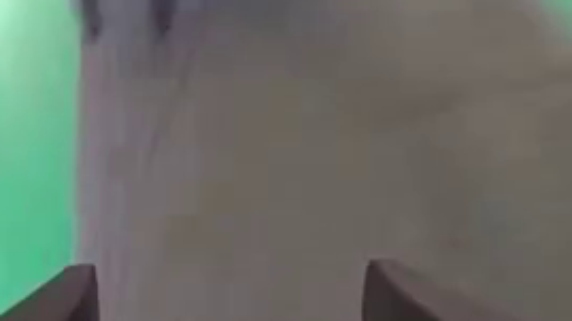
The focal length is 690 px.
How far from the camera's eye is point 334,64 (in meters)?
0.29

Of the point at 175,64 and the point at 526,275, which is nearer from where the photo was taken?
the point at 526,275

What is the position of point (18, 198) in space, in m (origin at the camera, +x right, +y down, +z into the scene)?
(-0.103, 0.015, 0.254)

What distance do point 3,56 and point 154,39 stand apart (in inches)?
3.32

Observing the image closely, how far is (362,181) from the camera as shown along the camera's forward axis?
0.780ft

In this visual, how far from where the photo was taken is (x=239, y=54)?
298 millimetres

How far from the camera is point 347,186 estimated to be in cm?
23.8

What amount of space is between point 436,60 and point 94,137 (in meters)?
0.14

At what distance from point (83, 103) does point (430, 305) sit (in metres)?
0.23

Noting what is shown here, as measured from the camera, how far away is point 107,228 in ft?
0.77

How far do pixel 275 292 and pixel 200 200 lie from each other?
0.160 feet

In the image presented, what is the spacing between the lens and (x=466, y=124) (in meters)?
0.25

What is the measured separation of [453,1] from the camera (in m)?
0.31

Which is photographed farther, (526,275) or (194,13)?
(194,13)

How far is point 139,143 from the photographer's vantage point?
0.876ft

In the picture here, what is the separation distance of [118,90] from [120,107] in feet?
0.04

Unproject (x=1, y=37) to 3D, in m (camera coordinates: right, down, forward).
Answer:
(-0.151, -0.066, 0.351)

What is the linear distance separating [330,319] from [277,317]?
0.01m

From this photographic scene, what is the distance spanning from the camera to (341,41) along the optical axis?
0.30 metres

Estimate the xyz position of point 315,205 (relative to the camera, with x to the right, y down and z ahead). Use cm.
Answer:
(0.9, 1.5, 23.3)

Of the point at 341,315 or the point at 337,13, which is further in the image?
the point at 337,13
